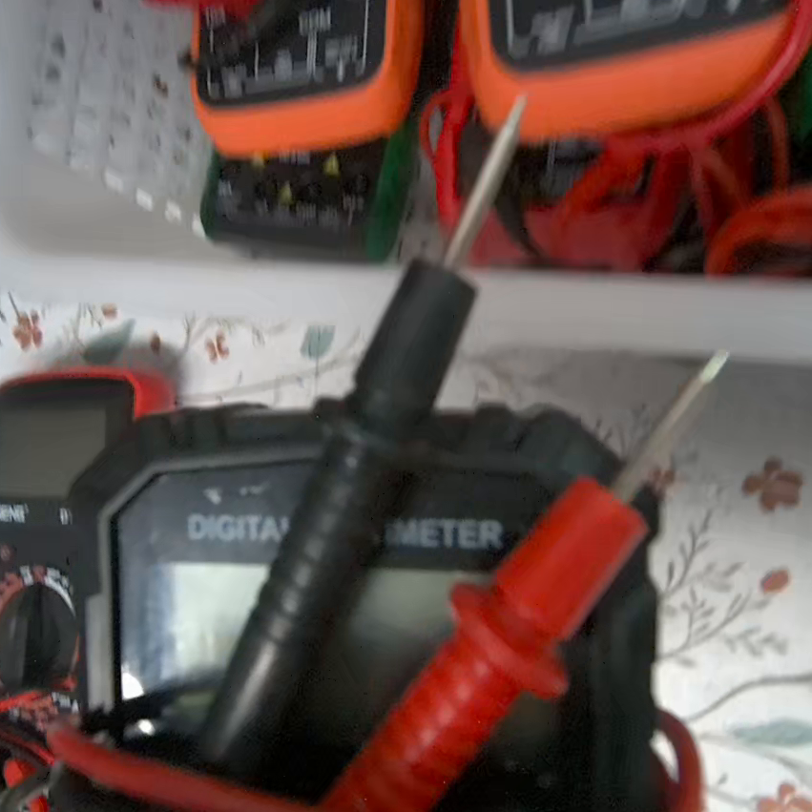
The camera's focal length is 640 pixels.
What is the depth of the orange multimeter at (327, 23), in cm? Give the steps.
True size ≈ 7.6 cm
Edge pixels: (196, 23), (423, 23)
Size in the image = 423 − 196 = 227 px
Distance from the camera = focal length × true size / size in the image = 640 × 7.6 / 227 = 21.4 cm
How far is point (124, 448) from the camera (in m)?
0.087
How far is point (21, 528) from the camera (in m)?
0.269
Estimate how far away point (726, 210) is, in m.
0.170
